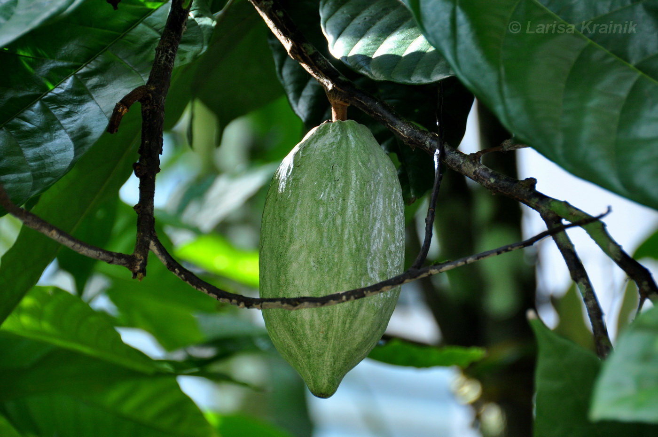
(1) In terms of depth, which comes first from the camera: the cacao tree leaf at (426,354) or the green cacao pod?
Solution: The green cacao pod
(2) Width across the green cacao pod, please. Answer in mm.
Solution: 86 millimetres
(3) Estimate the physical length of the green cacao pod from the picture. Answer in mm.
Solution: 165 millimetres
(4) real length of the thin twig at (341,295) (mm)?
Solution: 239 millimetres
(5) what is distance of the thin twig at (341,295) to the camera
Answer in mm.
Solution: 471 millimetres
(6) From this photo, how wide is the thin twig at (341,295) (mm)?
Solution: 6 millimetres
